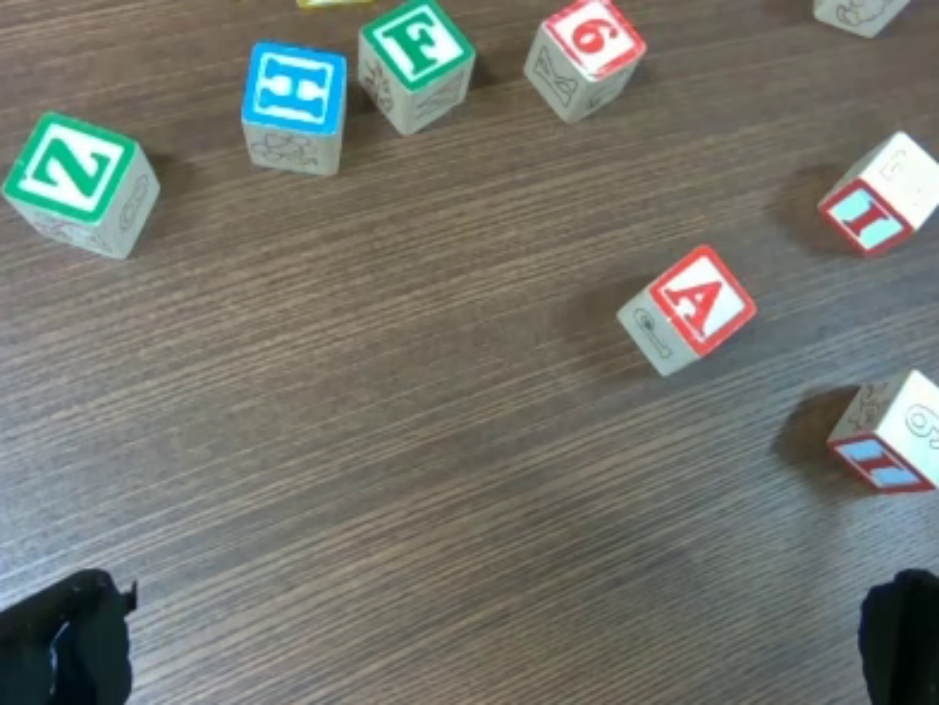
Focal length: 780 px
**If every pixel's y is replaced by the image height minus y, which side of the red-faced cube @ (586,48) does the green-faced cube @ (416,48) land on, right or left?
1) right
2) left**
2)

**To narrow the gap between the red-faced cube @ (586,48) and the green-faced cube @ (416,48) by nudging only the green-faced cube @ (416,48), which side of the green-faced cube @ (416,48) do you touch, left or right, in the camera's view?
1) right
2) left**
2)

